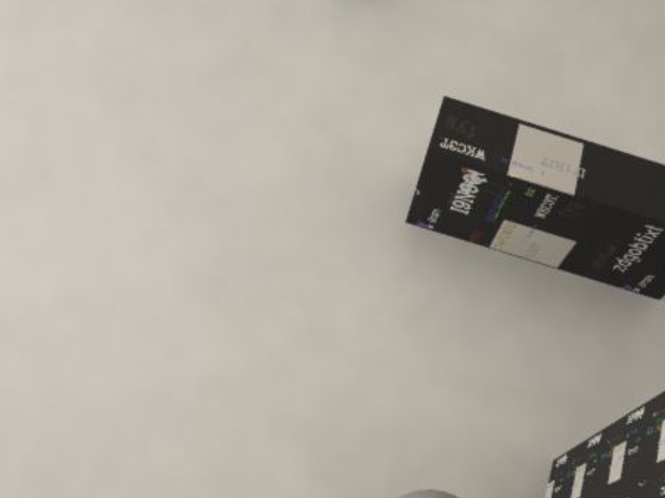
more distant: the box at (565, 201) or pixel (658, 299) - pixel (658, 299)
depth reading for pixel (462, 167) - 0.415 m
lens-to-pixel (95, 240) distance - 0.474 m
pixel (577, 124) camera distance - 0.532 m
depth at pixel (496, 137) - 0.416 m
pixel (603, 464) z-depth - 0.340 m
